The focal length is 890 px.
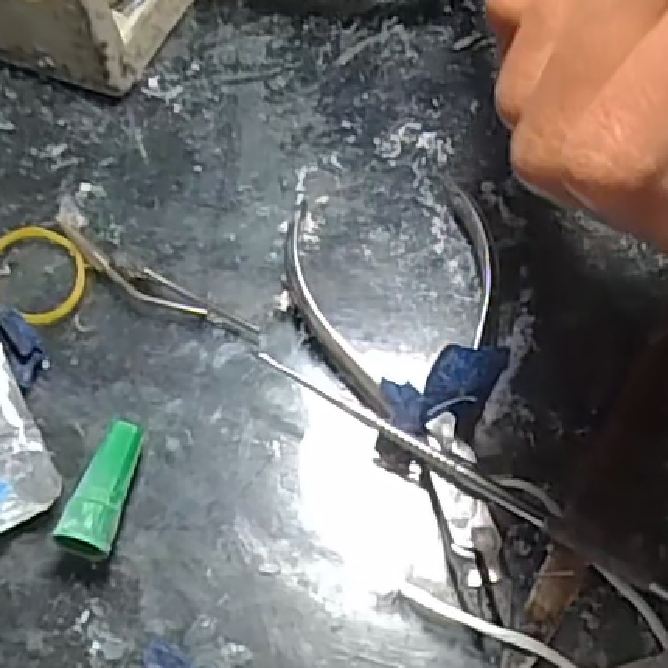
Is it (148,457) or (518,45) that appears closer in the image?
(518,45)

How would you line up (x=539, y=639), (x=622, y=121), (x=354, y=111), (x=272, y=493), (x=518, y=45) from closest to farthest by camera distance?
(x=622, y=121)
(x=518, y=45)
(x=539, y=639)
(x=272, y=493)
(x=354, y=111)

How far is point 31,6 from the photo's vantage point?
0.277 m

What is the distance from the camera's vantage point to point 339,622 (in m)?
0.216

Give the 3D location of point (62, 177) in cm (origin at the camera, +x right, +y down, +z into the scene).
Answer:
(-8.5, -4.9, 27.8)

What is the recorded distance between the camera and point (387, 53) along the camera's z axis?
30.0 cm

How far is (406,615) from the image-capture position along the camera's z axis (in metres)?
0.215

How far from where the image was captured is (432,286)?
0.844ft

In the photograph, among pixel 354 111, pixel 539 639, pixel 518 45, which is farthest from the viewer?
pixel 354 111

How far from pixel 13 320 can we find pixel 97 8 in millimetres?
99

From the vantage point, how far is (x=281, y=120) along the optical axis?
287mm

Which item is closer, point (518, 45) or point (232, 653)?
point (518, 45)

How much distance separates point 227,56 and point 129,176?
57 mm

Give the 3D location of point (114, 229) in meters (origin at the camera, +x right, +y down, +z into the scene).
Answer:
(-0.066, -0.032, 0.269)

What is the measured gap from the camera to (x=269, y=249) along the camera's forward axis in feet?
0.865

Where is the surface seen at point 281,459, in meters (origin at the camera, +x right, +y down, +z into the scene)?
(-0.014, 0.033, 0.234)

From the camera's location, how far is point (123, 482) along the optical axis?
223 mm

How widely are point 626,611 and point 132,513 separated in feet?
0.403

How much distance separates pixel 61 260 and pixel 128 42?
0.080 meters

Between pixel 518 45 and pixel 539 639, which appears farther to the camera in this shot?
pixel 539 639

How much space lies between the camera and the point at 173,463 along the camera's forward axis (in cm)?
23.4

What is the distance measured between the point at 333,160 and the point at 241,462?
0.101 meters
